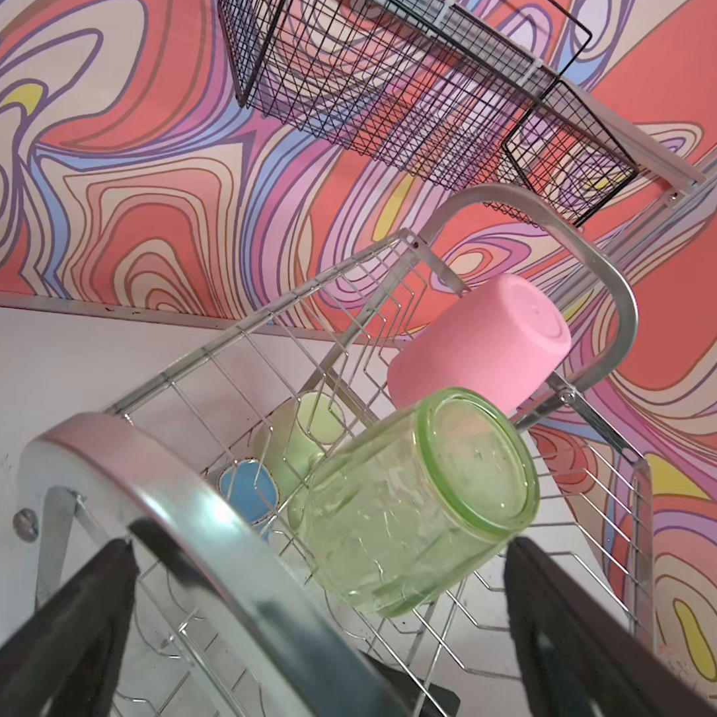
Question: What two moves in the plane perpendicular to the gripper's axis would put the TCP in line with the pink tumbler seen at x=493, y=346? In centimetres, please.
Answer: Move the gripper 10.5 centimetres to the right and 4.5 centimetres down.

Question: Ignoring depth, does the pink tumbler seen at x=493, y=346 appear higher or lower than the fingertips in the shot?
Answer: The pink tumbler seen at x=493, y=346 is higher in the shot.

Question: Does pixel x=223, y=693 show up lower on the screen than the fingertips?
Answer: Yes.

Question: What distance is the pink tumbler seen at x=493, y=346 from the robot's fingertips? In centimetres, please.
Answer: The gap is 19.9 centimetres.

